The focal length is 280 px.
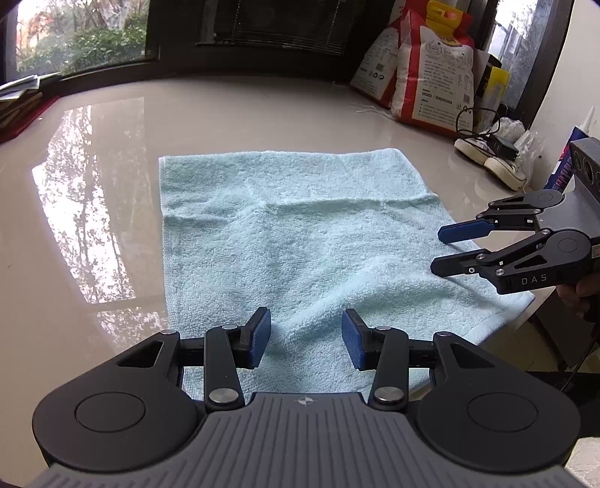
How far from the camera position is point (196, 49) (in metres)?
0.59

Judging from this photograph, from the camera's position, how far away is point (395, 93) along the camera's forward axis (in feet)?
1.93

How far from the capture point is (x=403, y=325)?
0.596 feet

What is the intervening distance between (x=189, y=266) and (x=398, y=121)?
60.7cm

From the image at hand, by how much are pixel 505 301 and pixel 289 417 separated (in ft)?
0.83

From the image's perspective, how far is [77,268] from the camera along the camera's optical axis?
6.16 inches

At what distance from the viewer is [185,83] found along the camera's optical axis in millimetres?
567

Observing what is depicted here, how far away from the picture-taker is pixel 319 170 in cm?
30.8

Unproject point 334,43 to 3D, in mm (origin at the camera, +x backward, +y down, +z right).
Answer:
(-745, -668, 82)

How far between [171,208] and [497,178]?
0.60 metres

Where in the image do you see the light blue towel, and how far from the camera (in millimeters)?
(300, 247), 214 millimeters

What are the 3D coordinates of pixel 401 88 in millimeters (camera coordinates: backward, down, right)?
(-564, -375, 217)

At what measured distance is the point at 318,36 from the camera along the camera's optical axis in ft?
2.33

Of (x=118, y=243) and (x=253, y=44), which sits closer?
(x=118, y=243)

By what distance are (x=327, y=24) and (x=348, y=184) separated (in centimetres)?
74.5

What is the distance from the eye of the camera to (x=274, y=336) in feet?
0.51

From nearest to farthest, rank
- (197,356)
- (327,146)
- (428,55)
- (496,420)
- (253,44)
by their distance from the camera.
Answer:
(496,420) → (197,356) → (327,146) → (428,55) → (253,44)

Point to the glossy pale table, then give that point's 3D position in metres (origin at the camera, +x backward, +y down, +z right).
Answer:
(113, 157), at (-0.272, -0.111, -0.244)

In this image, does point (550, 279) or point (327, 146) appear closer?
point (550, 279)
